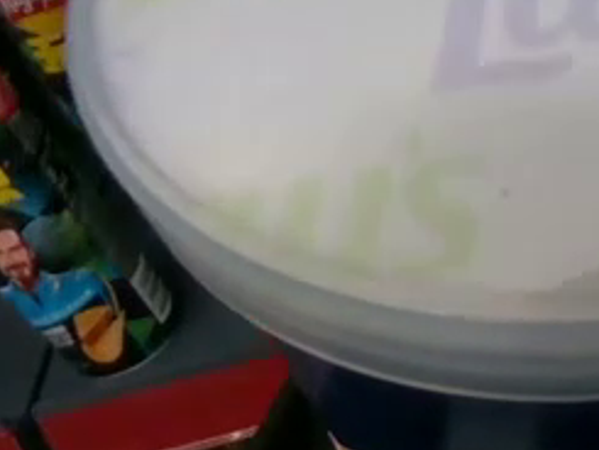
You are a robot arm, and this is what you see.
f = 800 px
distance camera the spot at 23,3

47.6 cm

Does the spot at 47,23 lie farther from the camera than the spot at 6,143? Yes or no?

yes

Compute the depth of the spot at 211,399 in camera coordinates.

42.8 cm

